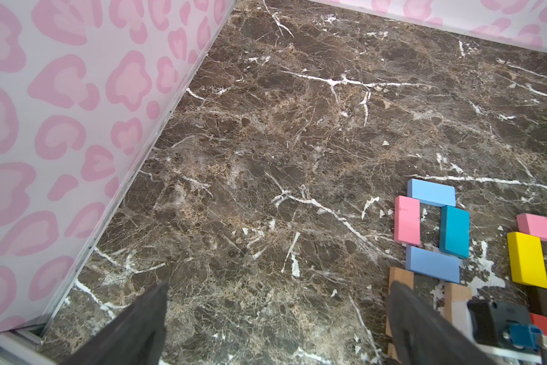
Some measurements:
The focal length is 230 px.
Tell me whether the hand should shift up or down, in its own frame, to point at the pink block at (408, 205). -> The gripper should go down.
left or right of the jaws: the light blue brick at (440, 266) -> That's right.
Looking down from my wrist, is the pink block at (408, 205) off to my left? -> no
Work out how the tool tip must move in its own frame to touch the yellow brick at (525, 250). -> It's 32.8cm right, 14.4cm down and 16.1cm forward.
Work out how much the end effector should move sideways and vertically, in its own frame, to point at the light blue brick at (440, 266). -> Move the gripper 21.1cm right and 15.7cm down.
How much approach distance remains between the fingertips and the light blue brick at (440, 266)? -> Something like 14.9cm.
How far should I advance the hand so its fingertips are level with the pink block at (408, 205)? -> Still 20.7cm.
